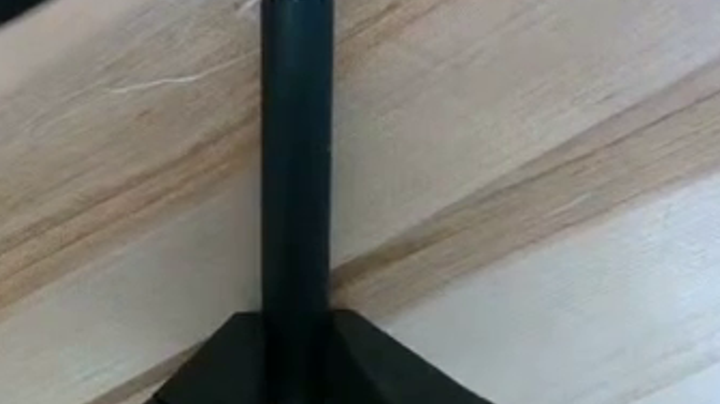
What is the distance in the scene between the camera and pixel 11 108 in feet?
0.311

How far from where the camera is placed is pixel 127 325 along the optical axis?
0.104m

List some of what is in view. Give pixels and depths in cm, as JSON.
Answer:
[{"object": "slim black pen", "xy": [293, 153], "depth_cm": 9.5}]

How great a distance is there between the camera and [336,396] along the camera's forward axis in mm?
94

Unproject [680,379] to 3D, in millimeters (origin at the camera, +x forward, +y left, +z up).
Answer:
(114, -47, -27)

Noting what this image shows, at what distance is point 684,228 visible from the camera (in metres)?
0.109

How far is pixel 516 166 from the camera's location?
0.105 meters

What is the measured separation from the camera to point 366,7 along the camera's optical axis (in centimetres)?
9.9

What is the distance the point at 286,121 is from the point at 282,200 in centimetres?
1.1

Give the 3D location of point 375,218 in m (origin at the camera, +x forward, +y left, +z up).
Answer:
(0.104, -0.002, -0.002)

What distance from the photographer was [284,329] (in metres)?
0.097

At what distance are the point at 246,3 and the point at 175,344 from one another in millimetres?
52

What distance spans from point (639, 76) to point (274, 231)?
2.16 inches

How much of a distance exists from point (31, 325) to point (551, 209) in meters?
0.081

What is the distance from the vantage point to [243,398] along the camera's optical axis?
74mm
